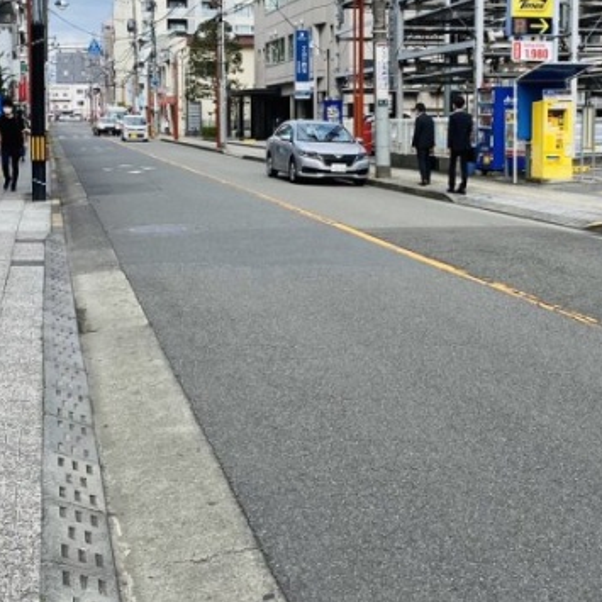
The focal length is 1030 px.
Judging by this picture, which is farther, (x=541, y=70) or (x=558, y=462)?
(x=541, y=70)

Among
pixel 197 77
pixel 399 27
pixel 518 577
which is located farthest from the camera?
pixel 197 77

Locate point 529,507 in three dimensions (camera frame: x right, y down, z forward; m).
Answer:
(0.99, 0.88, 4.53)

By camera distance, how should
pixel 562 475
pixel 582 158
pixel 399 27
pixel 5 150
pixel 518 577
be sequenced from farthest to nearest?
pixel 399 27 > pixel 582 158 > pixel 5 150 > pixel 562 475 > pixel 518 577

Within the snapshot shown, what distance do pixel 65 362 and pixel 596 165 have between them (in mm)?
23661

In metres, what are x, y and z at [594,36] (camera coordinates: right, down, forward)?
(11.68, -10.51, 40.24)

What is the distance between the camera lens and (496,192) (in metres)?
20.8

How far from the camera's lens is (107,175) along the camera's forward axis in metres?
27.2

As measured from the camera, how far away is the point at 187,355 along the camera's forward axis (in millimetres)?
7384

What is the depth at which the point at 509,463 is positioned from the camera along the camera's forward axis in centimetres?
507

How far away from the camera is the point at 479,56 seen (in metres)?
27.7

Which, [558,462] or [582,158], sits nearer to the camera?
[558,462]

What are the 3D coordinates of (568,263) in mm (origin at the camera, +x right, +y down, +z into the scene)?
(3019, -423, 11611)

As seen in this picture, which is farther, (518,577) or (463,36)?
(463,36)

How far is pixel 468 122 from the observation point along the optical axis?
2006 cm

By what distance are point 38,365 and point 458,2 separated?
2762 centimetres

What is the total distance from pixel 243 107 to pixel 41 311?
64.5 metres

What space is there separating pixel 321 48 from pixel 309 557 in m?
52.4

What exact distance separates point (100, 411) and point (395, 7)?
3010 cm

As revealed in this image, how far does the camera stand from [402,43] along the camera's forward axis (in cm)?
3594

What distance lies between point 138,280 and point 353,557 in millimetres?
6767

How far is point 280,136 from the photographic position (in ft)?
86.0

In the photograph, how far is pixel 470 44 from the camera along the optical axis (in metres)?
30.0
